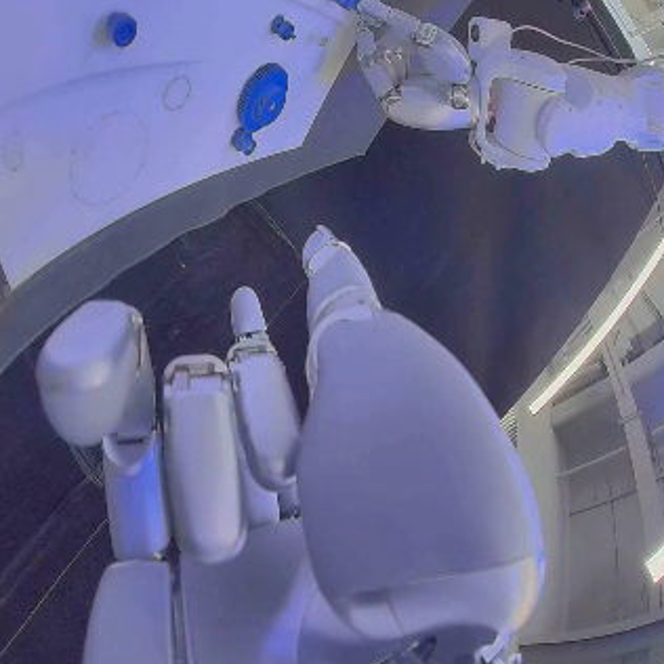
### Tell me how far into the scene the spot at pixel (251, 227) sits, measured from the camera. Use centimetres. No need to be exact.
~86 cm

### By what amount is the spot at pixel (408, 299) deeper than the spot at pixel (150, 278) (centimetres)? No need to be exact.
~40 cm

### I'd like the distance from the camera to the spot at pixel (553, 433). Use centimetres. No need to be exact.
~223 cm

